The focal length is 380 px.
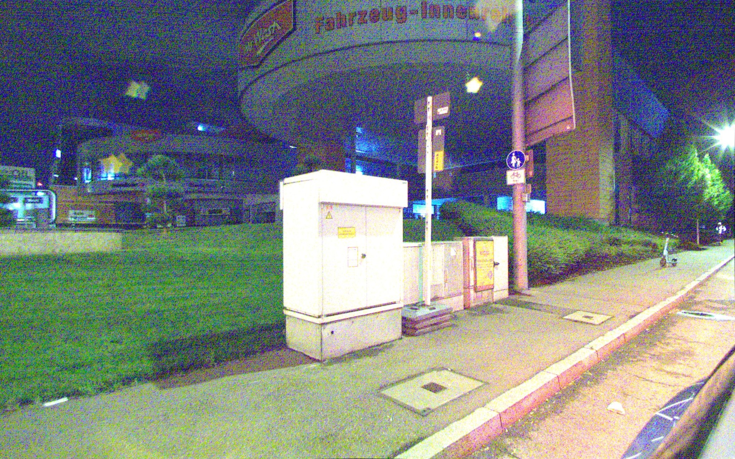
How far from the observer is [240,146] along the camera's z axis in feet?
165

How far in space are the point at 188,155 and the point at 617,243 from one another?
53.0 meters

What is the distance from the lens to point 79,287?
5030mm

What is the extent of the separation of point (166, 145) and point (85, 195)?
17.1m

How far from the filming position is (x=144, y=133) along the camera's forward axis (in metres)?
47.3

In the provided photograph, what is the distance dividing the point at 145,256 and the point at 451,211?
12923mm

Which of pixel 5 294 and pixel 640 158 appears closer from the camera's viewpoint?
pixel 5 294

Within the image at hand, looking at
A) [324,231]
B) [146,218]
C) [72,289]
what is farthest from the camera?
[146,218]

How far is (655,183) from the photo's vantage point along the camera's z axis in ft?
99.6

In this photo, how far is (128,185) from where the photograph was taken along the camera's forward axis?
47679 mm

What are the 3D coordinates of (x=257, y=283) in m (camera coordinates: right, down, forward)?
(-1.77, 0.95, 6.41)

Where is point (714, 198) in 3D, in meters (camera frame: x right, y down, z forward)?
(25.06, -1.83, 27.08)

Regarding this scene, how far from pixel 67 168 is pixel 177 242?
57.3m

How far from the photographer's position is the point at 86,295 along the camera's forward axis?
4853 millimetres

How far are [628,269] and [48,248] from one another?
49.1ft

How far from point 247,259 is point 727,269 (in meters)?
16.1

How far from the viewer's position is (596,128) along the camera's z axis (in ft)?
78.6

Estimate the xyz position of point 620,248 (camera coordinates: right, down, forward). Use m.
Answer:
(11.31, 0.96, 16.66)

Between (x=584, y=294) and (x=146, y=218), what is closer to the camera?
(x=584, y=294)

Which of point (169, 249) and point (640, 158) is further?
point (640, 158)

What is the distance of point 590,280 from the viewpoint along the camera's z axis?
9448mm

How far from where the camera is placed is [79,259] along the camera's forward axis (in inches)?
232

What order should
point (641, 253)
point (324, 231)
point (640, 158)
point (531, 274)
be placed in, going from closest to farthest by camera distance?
point (324, 231) → point (531, 274) → point (641, 253) → point (640, 158)
